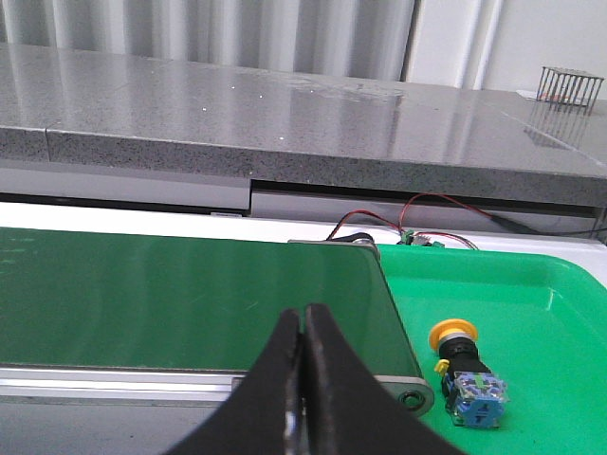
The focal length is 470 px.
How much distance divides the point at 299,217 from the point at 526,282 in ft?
0.864

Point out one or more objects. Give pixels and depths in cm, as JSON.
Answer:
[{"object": "green tray", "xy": [532, 285], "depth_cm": 48.6}, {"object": "button", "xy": [466, 372], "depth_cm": 33.1}, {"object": "green conveyor belt", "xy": [191, 300], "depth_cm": 31.2}]

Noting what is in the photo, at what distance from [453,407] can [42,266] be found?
0.302 metres

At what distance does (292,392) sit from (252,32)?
1.059 m

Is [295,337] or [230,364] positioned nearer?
[295,337]

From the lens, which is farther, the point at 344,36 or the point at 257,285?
the point at 344,36

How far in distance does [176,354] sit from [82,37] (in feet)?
3.230

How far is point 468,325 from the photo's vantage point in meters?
0.369

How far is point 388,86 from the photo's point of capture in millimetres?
994

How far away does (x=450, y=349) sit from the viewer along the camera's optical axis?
0.355 meters

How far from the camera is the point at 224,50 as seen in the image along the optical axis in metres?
1.037

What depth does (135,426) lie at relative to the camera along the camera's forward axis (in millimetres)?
277

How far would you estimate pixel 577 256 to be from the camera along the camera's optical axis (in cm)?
56.6

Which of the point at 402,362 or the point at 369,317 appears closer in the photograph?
the point at 402,362

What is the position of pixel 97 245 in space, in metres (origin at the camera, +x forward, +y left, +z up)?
(0.359, 0.155, -0.023)

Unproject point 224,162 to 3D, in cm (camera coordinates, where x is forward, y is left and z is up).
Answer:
(53.0, 8.6, 6.1)

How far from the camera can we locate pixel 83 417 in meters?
0.269

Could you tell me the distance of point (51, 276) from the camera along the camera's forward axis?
0.320 metres
